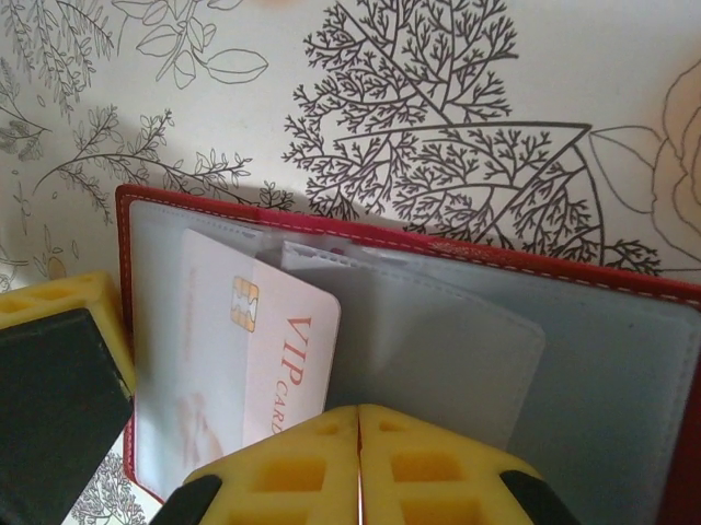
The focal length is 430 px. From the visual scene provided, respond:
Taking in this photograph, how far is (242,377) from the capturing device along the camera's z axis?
11.0cm

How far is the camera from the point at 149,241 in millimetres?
124

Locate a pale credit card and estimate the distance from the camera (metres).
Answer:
[278,339], 0.101 metres

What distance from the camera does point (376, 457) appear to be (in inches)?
2.66

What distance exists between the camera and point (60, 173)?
154mm

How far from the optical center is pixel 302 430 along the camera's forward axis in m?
0.077

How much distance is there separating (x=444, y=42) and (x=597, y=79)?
0.028m

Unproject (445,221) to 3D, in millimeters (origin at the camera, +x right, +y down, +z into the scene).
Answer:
(18, -8, 86)

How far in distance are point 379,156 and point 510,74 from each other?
1.15 inches

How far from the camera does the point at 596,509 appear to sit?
7.6 cm

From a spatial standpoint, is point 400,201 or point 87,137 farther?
point 87,137

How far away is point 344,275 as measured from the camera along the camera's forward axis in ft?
0.304

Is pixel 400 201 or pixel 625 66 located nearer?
pixel 625 66

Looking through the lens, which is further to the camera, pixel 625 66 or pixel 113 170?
pixel 113 170

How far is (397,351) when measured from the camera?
8.9 cm

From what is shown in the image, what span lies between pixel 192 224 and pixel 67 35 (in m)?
0.087

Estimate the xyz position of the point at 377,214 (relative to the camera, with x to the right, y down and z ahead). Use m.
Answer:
(0.005, -0.010, 0.093)

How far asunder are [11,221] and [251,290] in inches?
5.63
